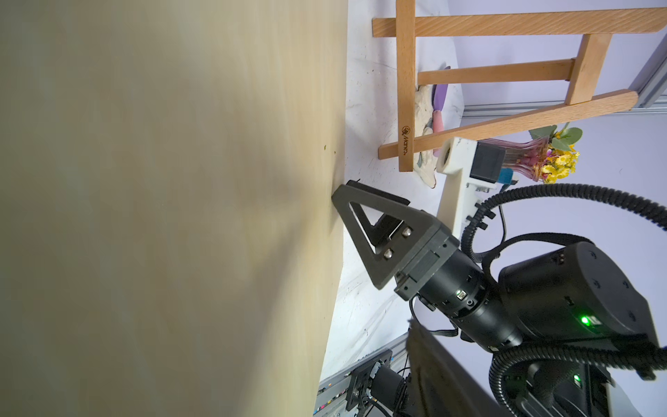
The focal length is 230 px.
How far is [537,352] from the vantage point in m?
0.188

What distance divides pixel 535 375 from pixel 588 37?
31.7 cm

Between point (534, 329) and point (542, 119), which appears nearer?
point (534, 329)

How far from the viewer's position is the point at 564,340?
0.588 ft

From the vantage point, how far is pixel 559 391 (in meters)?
0.201

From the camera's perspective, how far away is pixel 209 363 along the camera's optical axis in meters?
0.070

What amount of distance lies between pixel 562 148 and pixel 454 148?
1.498ft

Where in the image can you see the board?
(162, 181)

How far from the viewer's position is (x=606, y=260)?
7.04 inches

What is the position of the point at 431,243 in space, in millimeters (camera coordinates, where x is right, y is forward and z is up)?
(79, 181, -27)

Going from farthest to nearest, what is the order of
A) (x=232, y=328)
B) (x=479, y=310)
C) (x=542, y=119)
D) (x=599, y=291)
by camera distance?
(x=542, y=119) > (x=479, y=310) > (x=599, y=291) > (x=232, y=328)

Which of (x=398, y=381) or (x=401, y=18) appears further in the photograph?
(x=398, y=381)

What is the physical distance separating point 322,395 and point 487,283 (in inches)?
12.01

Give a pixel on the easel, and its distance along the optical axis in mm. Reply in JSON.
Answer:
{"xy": [506, 25], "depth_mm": 266}

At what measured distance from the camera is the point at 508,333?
20.8 centimetres

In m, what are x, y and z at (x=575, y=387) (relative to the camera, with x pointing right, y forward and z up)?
(0.222, 0.210, -0.153)

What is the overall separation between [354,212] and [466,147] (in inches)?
4.58

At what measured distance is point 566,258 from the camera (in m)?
0.175

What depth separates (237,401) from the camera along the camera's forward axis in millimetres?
85
